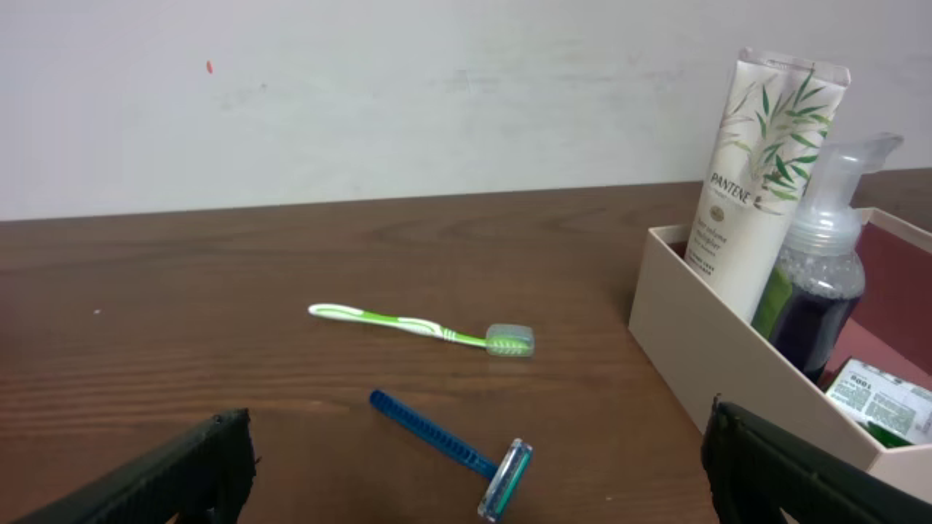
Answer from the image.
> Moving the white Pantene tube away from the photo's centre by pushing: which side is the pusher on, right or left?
Left.
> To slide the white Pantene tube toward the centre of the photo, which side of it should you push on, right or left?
Right.
